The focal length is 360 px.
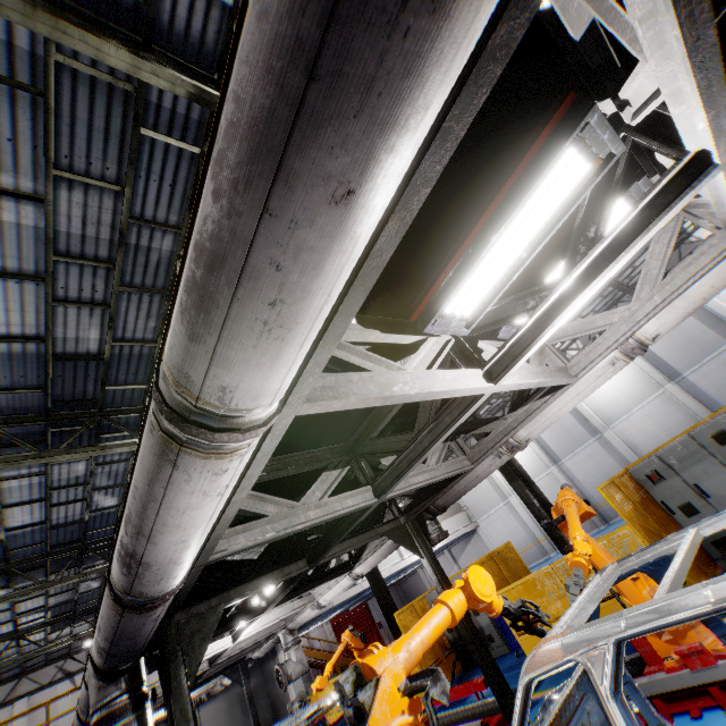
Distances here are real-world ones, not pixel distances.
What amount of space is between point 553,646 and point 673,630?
368cm

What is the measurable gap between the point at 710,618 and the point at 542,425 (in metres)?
2.50

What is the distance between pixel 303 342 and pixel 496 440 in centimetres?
471

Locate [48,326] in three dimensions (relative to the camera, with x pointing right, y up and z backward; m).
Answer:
(-5.82, 0.68, -6.71)

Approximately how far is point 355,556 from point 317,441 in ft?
15.4

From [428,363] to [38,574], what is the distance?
17682mm

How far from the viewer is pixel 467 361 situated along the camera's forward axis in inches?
131

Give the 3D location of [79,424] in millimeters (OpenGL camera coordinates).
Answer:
(-6914, -1510, -8867)

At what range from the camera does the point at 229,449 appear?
152 cm

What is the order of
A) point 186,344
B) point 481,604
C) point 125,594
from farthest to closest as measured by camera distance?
point 481,604 > point 125,594 > point 186,344

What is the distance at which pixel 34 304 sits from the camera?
640 cm

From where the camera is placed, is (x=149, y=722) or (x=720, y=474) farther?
(x=720, y=474)

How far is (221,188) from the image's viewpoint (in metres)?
0.93

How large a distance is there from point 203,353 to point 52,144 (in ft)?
19.9

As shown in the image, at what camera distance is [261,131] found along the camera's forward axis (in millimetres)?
817

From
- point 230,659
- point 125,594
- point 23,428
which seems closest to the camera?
point 125,594

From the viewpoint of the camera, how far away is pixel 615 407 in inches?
824

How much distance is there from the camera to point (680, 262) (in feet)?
12.8

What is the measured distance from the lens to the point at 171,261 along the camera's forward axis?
699cm

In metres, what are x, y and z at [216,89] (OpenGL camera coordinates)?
(-2.11, 3.94, -5.21)

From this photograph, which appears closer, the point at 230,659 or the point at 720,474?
the point at 720,474

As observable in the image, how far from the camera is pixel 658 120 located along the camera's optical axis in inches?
90.3

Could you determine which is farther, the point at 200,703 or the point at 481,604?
the point at 200,703
